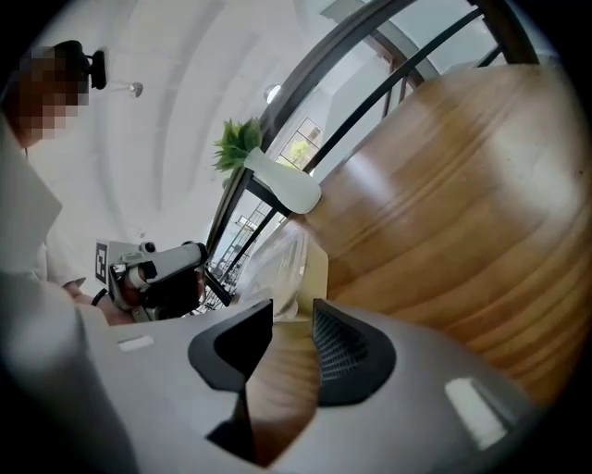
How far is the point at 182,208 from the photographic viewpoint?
4.254 meters

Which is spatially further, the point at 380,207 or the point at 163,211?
the point at 163,211

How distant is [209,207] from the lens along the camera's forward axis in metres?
5.185

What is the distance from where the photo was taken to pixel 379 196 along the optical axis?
17.4 cm

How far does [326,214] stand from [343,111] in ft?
6.147

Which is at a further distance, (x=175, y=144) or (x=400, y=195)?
(x=175, y=144)

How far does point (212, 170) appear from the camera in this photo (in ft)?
16.390

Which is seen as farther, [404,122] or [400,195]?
[404,122]

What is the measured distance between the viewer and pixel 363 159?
0.267 metres

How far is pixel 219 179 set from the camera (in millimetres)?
5457

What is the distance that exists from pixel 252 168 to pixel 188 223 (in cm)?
557.0

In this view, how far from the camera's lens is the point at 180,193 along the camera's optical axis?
4231mm

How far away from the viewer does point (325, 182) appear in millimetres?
398

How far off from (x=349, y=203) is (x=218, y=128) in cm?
554.1

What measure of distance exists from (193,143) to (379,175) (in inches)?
206.84

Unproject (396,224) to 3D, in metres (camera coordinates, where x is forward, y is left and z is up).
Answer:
(0.130, -0.111, 0.008)

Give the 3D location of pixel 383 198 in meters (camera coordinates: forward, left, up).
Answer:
(0.166, -0.121, 0.045)
